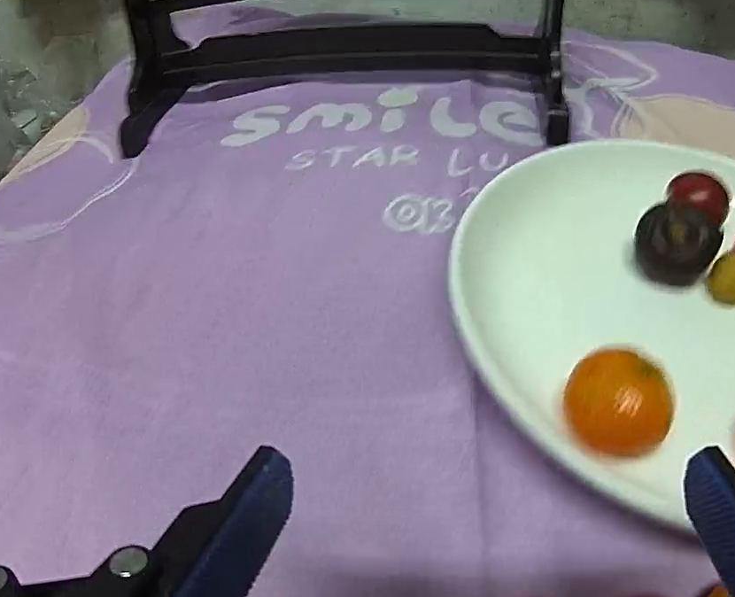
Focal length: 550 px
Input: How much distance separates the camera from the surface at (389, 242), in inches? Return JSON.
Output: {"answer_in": 11.6}
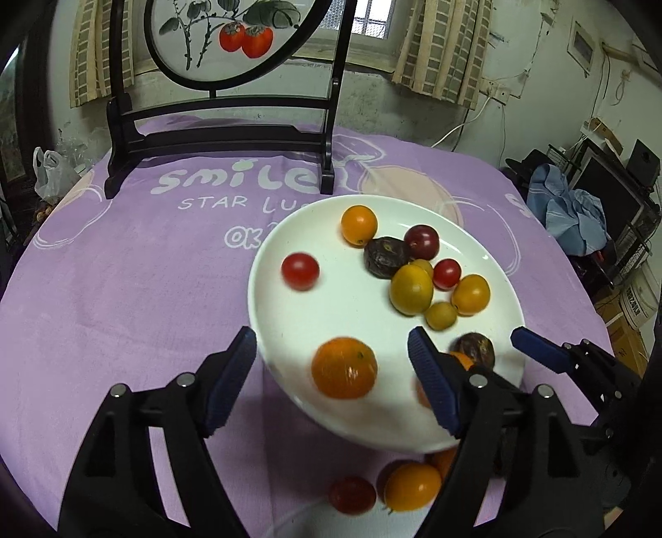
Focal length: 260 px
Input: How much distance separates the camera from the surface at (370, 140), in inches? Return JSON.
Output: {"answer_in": 17.5}
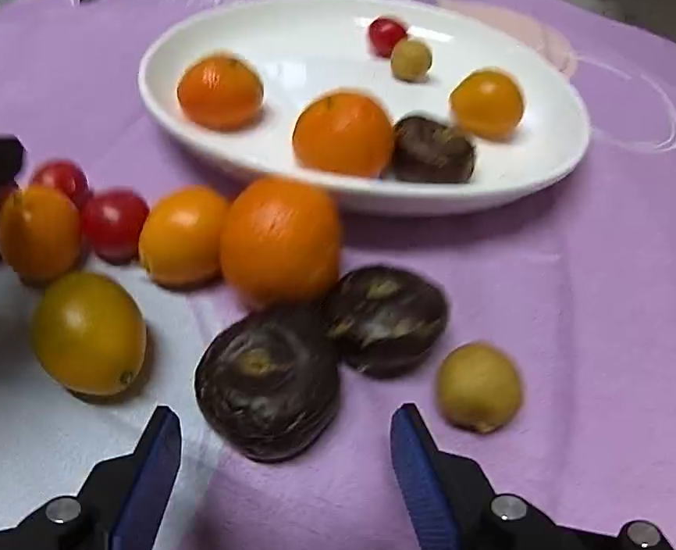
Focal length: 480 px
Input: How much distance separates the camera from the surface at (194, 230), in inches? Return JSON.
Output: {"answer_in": 6.3}
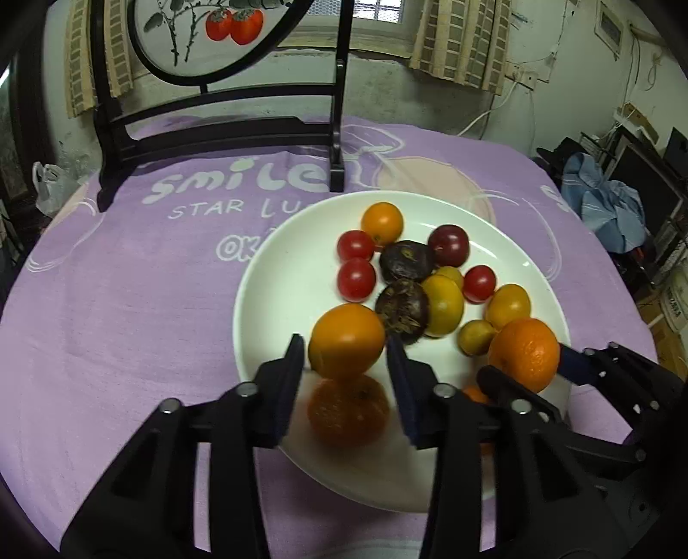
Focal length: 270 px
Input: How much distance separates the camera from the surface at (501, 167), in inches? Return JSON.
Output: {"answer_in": 14.4}
